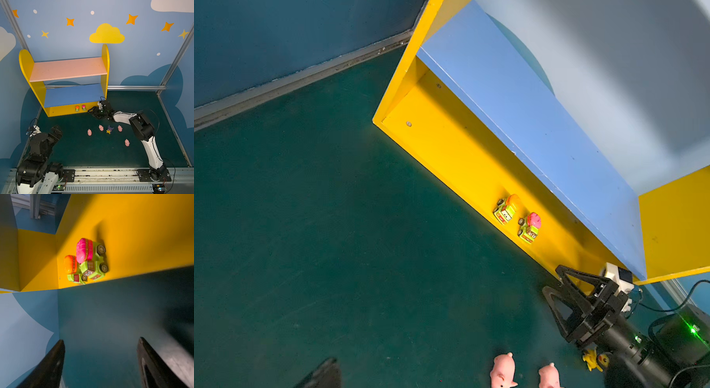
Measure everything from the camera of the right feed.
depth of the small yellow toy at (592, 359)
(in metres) ~0.449 metres
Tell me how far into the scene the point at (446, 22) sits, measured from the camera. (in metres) ~0.357 metres
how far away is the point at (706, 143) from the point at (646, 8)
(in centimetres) ~27.1 centimetres
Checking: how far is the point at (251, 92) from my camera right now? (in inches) ~13.8 inches
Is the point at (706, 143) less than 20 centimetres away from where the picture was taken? no
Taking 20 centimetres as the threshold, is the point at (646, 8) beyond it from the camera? yes
